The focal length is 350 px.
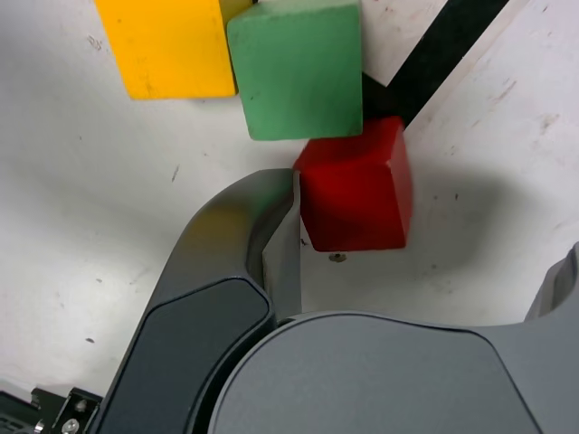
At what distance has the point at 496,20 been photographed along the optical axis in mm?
122

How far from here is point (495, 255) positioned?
0.607ft

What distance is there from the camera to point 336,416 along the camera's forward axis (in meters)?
0.050

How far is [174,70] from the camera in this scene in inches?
4.43

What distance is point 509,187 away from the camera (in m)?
0.160

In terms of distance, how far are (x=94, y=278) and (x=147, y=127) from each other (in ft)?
0.456

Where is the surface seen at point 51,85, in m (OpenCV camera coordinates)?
(-0.109, -0.061, 0.162)

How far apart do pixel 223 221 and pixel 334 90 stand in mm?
54

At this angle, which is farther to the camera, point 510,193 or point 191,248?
point 510,193

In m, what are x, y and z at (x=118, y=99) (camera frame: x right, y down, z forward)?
(-0.077, -0.054, 0.161)

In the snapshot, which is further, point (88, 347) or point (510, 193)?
point (88, 347)

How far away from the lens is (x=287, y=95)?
11.1 cm

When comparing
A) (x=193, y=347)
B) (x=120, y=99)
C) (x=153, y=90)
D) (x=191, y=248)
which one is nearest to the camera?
(x=193, y=347)

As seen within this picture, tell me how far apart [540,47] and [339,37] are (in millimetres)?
80

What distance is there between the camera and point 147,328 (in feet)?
0.225

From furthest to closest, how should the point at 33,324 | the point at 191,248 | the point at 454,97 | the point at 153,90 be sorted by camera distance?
the point at 33,324 → the point at 454,97 → the point at 153,90 → the point at 191,248

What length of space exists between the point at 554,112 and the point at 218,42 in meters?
0.130

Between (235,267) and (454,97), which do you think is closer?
(235,267)

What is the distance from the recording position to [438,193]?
167mm

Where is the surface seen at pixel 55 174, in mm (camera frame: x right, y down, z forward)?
(-129, -24, 196)

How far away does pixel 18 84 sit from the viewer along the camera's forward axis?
164 millimetres

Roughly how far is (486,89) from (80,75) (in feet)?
0.564

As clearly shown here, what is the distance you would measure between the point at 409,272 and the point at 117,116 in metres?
0.174
